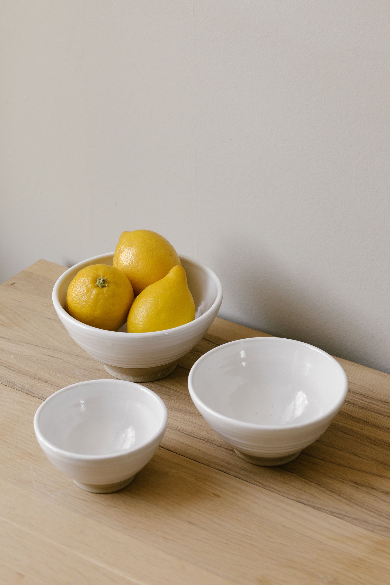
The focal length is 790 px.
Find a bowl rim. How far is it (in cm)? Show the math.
Position in the image: (132, 335)
Edge pixels: (53, 303), (221, 302)
Apparent size = √((221 - 53)² + (303 - 302)²) = 168 px
True size ≈ 16.6 cm
Distance = focal length × true size / apparent size = 790 × 16.6 / 168 = 78.1 cm
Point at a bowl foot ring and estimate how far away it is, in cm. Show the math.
Position in the image: (141, 372)
Edge pixels: (109, 373), (173, 370)
Apparent size = √((173 - 109)² + (373 - 370)²) = 64 px
True size ≈ 6.6 cm
Distance = focal length × true size / apparent size = 790 × 6.6 / 64 = 81.5 cm
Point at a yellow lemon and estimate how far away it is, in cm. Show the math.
Position in the image: (162, 304)
Edge pixels: (128, 332), (186, 285)
Apparent size = √((186 - 128)² + (332 - 285)²) = 75 px
True size ≈ 7.4 cm
Distance = focal length × true size / apparent size = 790 × 7.4 / 75 = 77.9 cm
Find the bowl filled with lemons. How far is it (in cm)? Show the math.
Position in the image: (138, 306)
Edge pixels: (57, 313), (221, 298)
Apparent size = √((221 - 57)² + (313 - 298)²) = 165 px
True size ≈ 16.4 cm
Distance = focal length × true size / apparent size = 790 × 16.4 / 165 = 78.5 cm
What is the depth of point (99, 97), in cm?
92.2
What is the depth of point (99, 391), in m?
0.736
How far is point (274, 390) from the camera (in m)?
0.769
